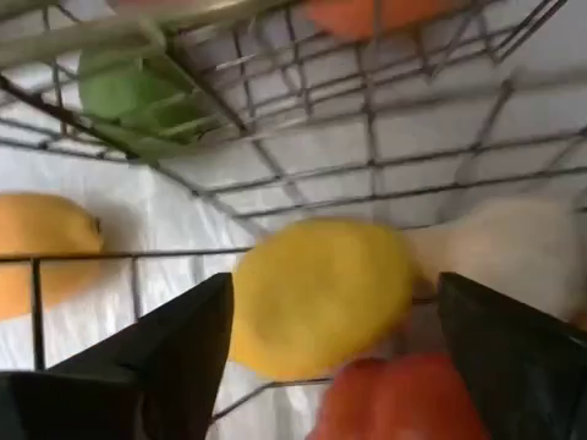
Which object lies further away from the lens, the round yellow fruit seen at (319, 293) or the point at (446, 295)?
the round yellow fruit seen at (319, 293)
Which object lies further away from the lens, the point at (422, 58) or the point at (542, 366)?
the point at (422, 58)
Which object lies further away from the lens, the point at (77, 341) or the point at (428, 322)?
the point at (77, 341)
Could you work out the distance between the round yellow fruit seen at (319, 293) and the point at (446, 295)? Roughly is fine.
4 cm
